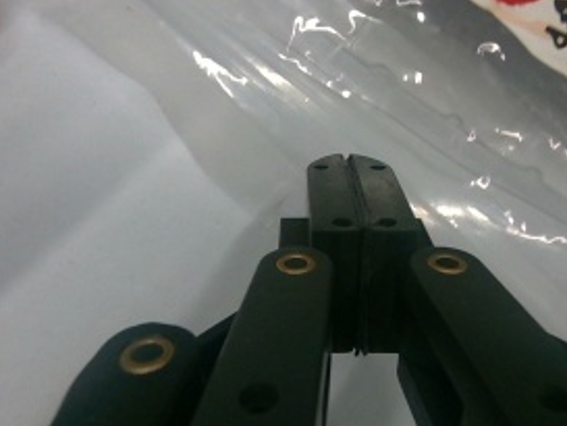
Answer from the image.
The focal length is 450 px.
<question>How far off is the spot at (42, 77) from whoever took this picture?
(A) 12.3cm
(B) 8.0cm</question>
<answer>A</answer>
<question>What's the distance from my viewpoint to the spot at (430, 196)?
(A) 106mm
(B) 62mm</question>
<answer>A</answer>
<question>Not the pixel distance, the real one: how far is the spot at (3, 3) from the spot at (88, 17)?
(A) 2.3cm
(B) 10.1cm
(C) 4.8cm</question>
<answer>A</answer>
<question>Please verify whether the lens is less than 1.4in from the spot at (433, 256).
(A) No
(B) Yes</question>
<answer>A</answer>
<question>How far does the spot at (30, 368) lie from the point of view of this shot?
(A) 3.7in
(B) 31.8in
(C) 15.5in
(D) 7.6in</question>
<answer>A</answer>
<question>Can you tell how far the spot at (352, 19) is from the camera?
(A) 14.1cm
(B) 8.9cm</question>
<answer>A</answer>
